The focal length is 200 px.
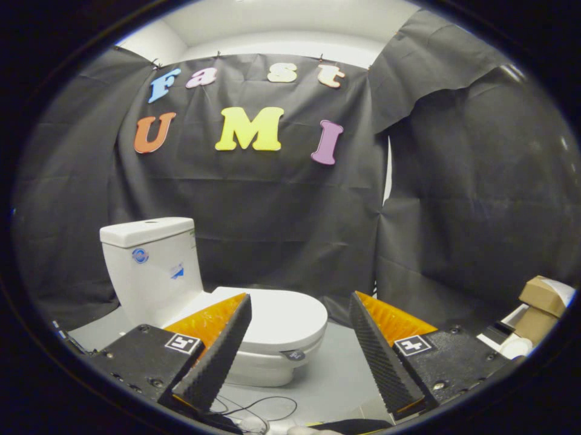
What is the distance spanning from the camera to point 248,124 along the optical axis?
1.026m

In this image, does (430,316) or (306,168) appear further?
(306,168)

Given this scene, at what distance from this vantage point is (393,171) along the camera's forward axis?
100.3cm

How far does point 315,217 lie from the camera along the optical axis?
1.208 metres

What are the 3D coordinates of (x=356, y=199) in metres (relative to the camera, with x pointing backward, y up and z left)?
(-1.139, 0.131, -0.403)

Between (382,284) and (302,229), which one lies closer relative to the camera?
(382,284)

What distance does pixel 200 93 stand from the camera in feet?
3.036

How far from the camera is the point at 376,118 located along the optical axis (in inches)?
38.01

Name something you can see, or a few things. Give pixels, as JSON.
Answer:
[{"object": "square black-and-white marker", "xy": [183, 343]}]

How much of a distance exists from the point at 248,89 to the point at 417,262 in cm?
148.7

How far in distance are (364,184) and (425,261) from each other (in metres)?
0.639

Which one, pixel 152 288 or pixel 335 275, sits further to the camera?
pixel 335 275

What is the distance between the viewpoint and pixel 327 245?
4.037ft

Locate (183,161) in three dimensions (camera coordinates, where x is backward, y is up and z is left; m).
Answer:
(-1.024, 0.399, 0.671)

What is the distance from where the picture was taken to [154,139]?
3.084ft

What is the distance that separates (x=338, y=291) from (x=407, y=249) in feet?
2.093

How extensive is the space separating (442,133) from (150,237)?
1036 millimetres

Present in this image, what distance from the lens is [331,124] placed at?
107.3 centimetres
